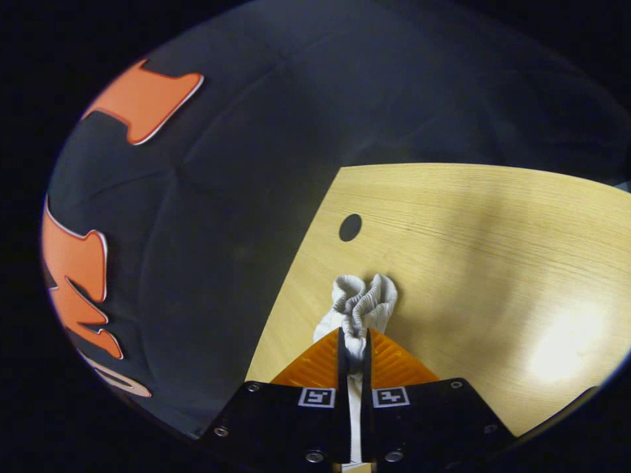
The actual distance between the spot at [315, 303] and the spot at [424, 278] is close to 16 cm.
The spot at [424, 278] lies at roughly 18 cm from the camera.
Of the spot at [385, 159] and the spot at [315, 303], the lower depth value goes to the spot at [315, 303].
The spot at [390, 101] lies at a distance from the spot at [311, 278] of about 44 cm.
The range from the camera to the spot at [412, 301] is 17 cm.
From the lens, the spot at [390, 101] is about 35 cm away.
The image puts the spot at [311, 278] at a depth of 32 cm.
